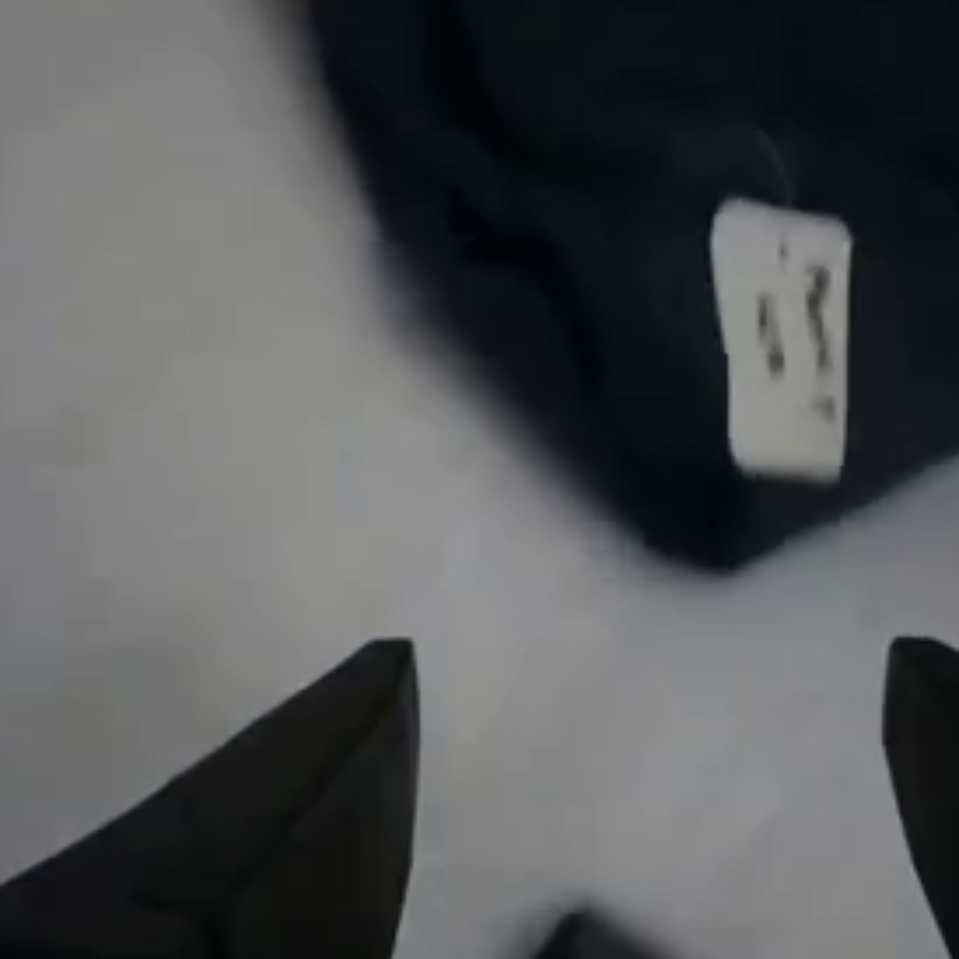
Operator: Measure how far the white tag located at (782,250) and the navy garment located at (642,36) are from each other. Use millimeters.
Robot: Going straight from the white tag located at (782,250) to the navy garment located at (642,36) covers 54 millimetres.
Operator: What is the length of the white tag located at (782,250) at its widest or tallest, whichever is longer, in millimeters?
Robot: Taking its longest dimension, the white tag located at (782,250) measures about 56 millimetres.
